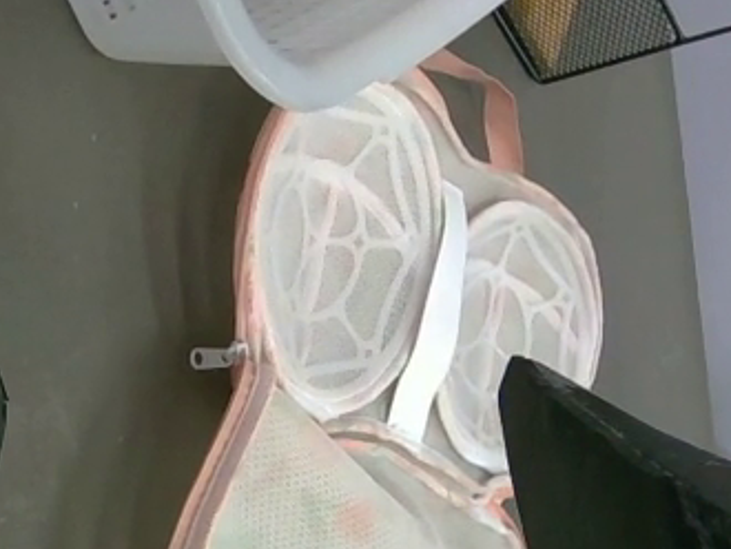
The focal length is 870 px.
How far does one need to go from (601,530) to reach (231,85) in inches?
11.77

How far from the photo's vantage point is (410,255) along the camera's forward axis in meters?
0.440

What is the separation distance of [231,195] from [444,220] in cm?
12.4

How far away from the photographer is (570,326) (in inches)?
21.54

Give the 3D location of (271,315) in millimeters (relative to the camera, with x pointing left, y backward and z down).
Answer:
(38, -341, 16)

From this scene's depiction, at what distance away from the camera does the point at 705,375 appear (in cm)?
81.1

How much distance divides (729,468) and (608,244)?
0.586m

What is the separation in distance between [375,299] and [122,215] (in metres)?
0.150

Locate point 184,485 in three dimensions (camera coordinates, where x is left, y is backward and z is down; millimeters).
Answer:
(71, -335, 83)

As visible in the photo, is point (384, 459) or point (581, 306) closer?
point (384, 459)

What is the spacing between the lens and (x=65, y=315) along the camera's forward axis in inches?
11.70

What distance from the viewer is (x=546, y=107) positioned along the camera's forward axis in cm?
60.9

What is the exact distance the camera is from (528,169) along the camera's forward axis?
0.582 metres

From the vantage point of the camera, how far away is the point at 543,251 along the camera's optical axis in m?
0.530

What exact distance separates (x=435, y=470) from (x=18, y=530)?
0.226 meters

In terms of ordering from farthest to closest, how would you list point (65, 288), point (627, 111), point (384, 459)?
point (627, 111) → point (384, 459) → point (65, 288)

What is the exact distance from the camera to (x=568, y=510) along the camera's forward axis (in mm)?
121

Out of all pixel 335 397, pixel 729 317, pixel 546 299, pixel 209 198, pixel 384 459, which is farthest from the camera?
pixel 729 317

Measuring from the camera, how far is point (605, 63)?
569 mm

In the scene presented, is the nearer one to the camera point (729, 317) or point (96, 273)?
point (96, 273)

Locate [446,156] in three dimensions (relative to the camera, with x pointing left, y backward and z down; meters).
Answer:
(-0.040, -0.458, -0.061)

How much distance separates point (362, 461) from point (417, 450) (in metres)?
0.047

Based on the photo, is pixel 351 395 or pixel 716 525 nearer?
pixel 716 525
